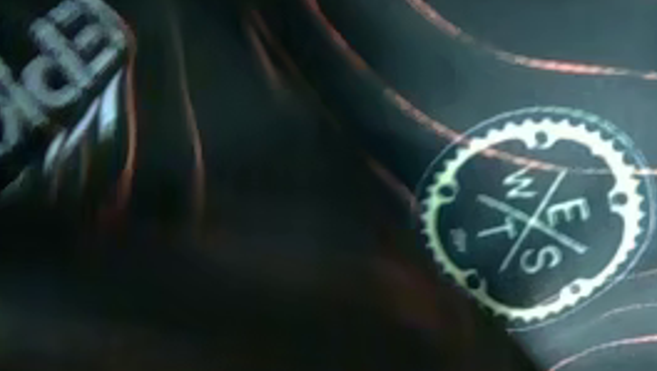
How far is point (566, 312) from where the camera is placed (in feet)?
0.569

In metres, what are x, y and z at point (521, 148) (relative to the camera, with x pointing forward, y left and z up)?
(0.155, -0.038, 0.007)

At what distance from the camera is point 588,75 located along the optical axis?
15.4 centimetres

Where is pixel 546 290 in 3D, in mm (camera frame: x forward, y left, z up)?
(169, -47, -22)

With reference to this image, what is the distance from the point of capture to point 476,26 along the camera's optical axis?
150 millimetres

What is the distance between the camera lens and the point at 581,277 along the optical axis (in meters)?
0.170

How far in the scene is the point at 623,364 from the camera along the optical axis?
0.605 ft

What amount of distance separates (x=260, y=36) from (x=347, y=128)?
0.076 ft

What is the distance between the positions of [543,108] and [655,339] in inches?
2.69

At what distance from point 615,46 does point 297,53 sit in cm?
6.3

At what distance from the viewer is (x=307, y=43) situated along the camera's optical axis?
0.152 meters

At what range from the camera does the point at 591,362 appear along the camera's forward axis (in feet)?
0.598

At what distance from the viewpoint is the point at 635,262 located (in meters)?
0.170

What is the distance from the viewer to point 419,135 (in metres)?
0.152

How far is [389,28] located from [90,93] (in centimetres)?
5.2

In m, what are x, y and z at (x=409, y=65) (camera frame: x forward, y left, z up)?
(0.150, -0.015, 0.022)
